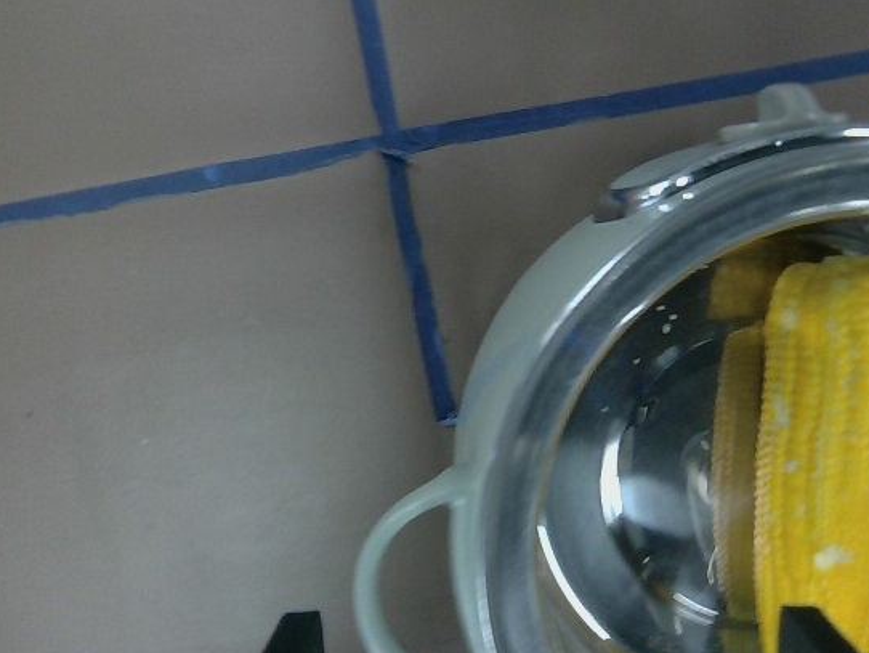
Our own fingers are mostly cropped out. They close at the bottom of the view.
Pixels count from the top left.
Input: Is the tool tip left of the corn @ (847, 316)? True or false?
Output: True
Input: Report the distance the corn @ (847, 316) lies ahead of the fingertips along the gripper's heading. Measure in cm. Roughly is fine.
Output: Looks like 11 cm.
